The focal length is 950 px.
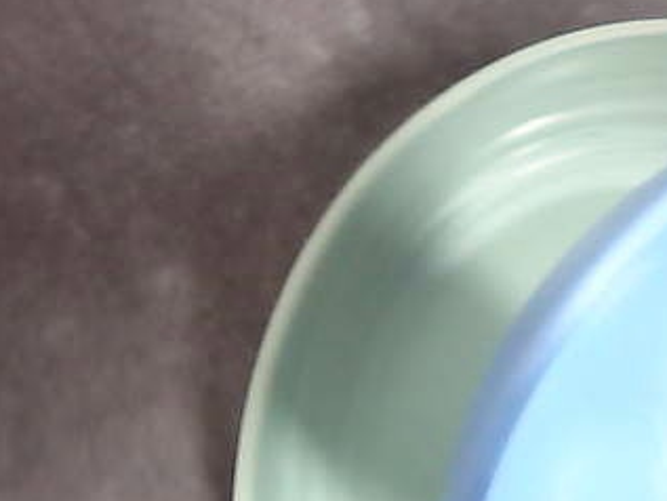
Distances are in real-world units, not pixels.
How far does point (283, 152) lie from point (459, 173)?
0.124 ft

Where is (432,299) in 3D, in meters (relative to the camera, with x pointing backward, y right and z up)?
(-0.196, 0.020, -0.010)

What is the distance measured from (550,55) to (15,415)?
0.405ft

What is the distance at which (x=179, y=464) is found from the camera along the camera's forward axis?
0.190 metres

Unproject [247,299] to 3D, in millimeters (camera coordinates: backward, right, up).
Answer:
(-197, -17, -10)

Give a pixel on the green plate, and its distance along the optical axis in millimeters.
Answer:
[388, 390], 191 millimeters

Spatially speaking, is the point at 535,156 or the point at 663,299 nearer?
the point at 663,299

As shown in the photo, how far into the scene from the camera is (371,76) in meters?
0.209

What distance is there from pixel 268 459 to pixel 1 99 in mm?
87

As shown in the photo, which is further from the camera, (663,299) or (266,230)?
(266,230)

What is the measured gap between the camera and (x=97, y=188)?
196mm

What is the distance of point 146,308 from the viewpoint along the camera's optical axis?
0.194 meters

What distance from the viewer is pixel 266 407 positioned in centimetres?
17.0

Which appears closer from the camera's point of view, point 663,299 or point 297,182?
point 663,299

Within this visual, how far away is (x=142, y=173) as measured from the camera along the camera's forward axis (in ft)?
0.649

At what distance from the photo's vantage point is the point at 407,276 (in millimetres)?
193

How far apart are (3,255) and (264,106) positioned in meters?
0.059

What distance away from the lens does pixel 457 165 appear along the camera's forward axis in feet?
0.625
